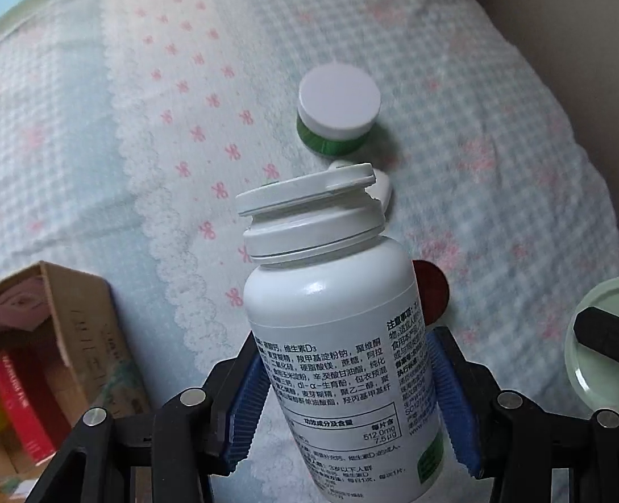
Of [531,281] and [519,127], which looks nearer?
[531,281]

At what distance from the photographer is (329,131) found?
256 millimetres

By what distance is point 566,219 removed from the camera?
0.984 ft

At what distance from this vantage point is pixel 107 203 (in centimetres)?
27.3

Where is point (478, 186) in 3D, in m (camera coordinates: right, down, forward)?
(0.159, -0.062, 0.299)

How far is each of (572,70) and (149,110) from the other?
1.994 ft

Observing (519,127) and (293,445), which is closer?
(293,445)

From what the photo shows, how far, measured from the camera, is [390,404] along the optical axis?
0.280ft

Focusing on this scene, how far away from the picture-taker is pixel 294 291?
0.273ft

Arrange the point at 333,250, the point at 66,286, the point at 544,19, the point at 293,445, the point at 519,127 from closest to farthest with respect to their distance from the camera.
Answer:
the point at 333,250
the point at 66,286
the point at 293,445
the point at 519,127
the point at 544,19

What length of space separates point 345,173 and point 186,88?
0.930ft

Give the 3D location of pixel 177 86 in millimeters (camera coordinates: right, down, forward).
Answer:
(-134, -159, 299)

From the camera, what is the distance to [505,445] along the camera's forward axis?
0.061m

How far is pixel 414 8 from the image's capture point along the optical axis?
0.345 meters

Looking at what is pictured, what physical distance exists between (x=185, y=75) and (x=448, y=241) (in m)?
0.298

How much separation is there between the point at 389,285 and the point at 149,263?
0.784ft

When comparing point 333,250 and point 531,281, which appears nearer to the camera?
point 333,250

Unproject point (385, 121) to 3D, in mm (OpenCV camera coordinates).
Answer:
(69, -122, 307)

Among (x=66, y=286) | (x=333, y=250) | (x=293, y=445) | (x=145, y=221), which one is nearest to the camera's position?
(x=333, y=250)

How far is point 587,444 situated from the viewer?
5.3 centimetres

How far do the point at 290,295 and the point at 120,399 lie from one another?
0.186 m

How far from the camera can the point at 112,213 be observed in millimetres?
272

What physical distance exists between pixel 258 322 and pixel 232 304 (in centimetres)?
18.5
